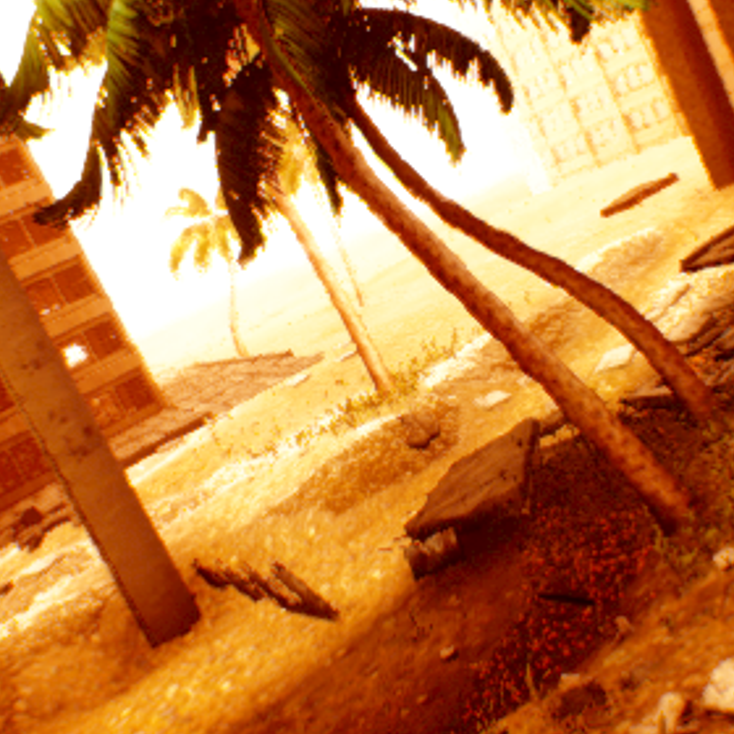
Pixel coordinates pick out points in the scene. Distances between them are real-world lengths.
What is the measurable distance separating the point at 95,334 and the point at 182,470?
25.5 metres

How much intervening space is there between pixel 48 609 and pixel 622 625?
16296 millimetres

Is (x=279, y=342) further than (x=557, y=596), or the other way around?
(x=279, y=342)

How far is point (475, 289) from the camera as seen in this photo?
9.64 m

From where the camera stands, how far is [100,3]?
37.4ft

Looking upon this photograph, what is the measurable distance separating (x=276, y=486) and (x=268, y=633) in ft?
18.3

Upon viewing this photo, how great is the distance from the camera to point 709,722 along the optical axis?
5479mm

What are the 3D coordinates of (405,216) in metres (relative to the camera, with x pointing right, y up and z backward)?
(0.47, 1.80, -9.79)

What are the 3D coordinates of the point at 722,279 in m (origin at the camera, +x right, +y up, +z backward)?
(8.68, 2.18, -19.99)

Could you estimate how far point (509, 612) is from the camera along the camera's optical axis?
11741 millimetres

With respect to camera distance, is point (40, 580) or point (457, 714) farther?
point (40, 580)

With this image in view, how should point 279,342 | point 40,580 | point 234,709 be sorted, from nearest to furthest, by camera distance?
point 234,709 → point 40,580 → point 279,342

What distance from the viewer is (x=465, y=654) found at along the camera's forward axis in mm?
11413

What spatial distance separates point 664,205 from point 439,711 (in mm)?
27295

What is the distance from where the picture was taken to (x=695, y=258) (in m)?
21.9

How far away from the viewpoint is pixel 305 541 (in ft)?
63.9

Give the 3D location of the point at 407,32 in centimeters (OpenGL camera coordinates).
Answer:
(65, 521, -1268)

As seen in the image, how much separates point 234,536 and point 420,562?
8.19 meters

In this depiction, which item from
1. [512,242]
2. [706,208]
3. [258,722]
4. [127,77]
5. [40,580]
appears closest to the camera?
[127,77]

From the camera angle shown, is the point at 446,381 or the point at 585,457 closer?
the point at 585,457

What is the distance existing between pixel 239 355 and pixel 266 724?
1526 inches

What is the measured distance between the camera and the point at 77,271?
44.0 meters

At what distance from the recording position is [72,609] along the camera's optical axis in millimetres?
20098
